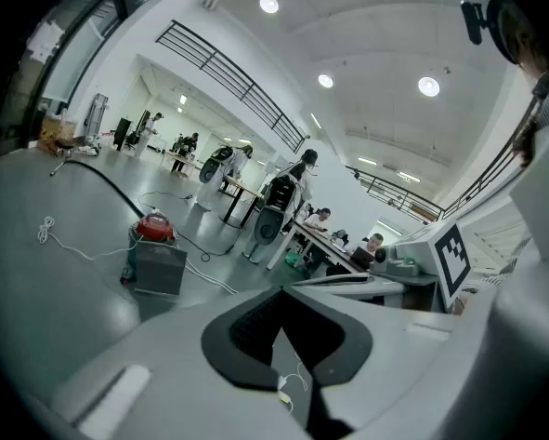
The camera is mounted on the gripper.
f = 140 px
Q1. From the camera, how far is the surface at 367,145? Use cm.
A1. 656.1 centimeters

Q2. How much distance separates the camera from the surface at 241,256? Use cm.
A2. 182.3 centimeters

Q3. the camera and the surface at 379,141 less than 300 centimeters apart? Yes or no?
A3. no

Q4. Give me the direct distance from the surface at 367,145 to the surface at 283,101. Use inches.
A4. 211.5 inches

